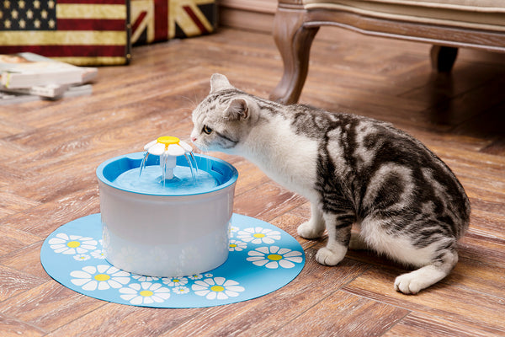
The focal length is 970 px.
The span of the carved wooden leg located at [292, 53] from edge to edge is 0.06 meters.
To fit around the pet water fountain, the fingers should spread 0.19 meters.
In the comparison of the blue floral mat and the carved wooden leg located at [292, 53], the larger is the blue floral mat.
